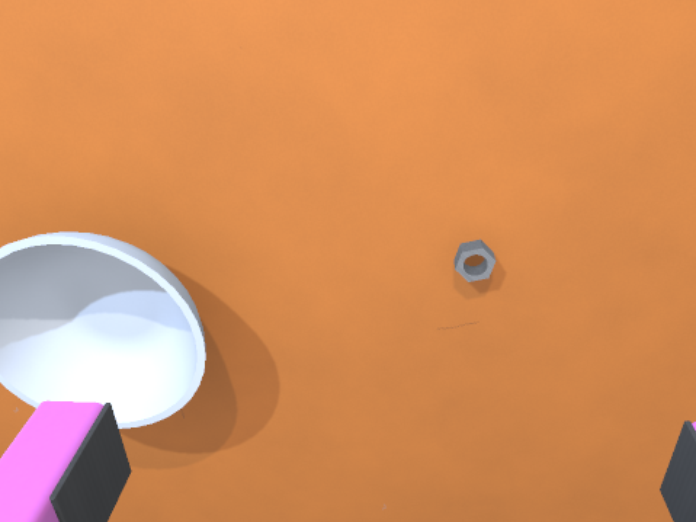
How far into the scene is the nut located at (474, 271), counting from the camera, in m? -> Along the camera's viewing axis, the nut located at (474, 271) is 0.216 m out.
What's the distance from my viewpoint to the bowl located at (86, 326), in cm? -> From the lens, the bowl located at (86, 326) is about 24.2 cm away.
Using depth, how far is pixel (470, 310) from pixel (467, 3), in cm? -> The 3D distance between pixel (470, 310) and pixel (467, 3) comes to 11.2 cm.
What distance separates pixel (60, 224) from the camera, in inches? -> The range from the camera to pixel (60, 224) is 8.8 in.
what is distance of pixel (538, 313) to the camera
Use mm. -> In this image, the depth of pixel (538, 313) is roughly 227 mm.
